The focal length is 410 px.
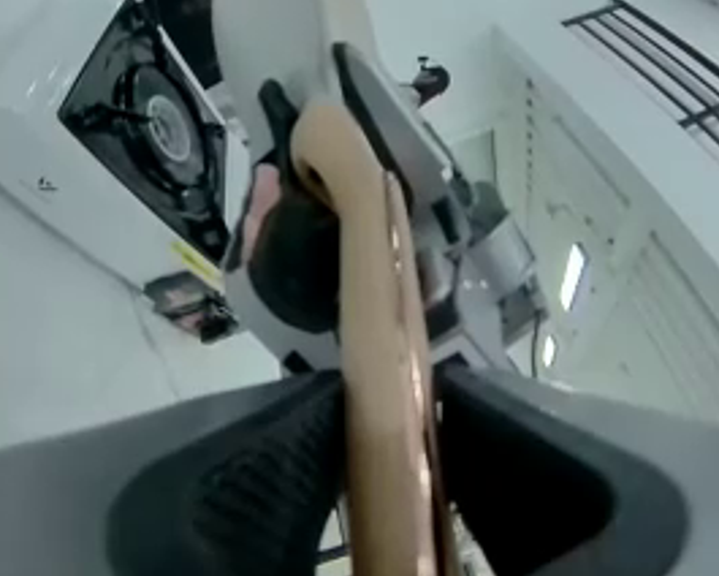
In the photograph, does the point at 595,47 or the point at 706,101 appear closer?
the point at 706,101

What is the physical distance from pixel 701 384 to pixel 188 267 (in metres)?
3.54

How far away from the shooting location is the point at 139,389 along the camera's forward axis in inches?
13.57

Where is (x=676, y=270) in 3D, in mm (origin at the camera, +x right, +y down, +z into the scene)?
(2090, -6, 2316)

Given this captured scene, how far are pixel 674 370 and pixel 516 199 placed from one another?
2783 millimetres

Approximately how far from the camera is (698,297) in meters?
2.20

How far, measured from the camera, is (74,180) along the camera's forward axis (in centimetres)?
24.2

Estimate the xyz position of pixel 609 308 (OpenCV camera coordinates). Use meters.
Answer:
(2.317, 0.290, 3.538)

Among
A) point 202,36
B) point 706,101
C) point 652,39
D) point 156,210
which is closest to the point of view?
point 156,210

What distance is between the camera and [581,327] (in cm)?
436.2

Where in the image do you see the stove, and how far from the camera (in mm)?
(142, 120), 307 mm

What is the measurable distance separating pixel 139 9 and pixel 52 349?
1.058 feet

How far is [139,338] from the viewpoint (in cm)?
36.3

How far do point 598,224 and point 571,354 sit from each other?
100.98 inches

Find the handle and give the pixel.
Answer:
(383,370)

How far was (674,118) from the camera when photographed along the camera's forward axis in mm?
2154

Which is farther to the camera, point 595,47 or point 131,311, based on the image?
point 595,47

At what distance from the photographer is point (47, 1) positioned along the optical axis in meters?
0.28

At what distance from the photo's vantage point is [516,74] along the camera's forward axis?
3.33 metres
